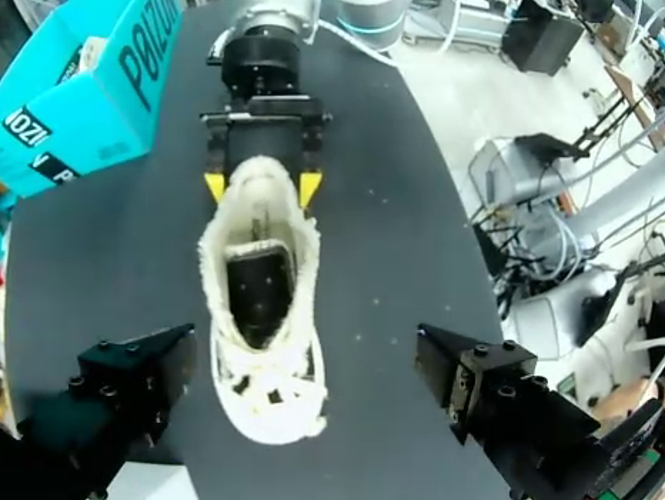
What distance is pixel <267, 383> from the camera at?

0.196 metres

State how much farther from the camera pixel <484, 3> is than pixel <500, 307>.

0.274 metres

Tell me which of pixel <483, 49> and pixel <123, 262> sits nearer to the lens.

pixel <123, 262>

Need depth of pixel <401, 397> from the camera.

0.271 metres

